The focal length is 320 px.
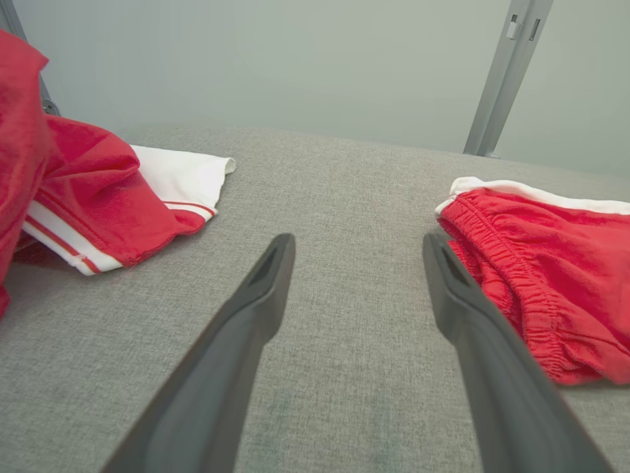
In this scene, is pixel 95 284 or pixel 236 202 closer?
pixel 95 284

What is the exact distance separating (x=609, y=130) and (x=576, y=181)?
0.415 meters

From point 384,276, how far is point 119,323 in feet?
0.518

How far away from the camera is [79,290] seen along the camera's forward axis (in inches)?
8.12

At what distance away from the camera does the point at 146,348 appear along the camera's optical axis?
0.178m

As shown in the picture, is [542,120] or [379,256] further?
[542,120]

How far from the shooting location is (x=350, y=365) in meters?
0.168

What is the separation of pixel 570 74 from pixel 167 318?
29.20 inches

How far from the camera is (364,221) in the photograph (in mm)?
252

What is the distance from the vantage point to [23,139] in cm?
16.4

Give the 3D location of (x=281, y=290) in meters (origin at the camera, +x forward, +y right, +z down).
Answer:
(0.089, -0.009, 0.015)

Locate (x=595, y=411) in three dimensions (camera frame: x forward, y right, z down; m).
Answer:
(0.146, 0.142, 0.090)

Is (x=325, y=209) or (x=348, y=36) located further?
(x=348, y=36)

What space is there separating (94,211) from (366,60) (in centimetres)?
54.4

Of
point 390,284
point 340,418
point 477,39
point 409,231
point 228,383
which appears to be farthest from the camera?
point 477,39

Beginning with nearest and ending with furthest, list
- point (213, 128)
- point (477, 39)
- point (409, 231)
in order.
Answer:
1. point (409, 231)
2. point (213, 128)
3. point (477, 39)

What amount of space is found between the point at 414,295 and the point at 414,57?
0.540 metres

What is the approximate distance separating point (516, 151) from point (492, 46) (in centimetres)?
23.2

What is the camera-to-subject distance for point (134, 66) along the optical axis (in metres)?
0.704

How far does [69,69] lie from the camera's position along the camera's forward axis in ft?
2.433

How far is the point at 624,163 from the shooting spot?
0.597m

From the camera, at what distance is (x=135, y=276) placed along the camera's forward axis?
21.3cm

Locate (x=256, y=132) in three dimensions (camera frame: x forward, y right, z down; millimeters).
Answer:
(393, -70, -127)
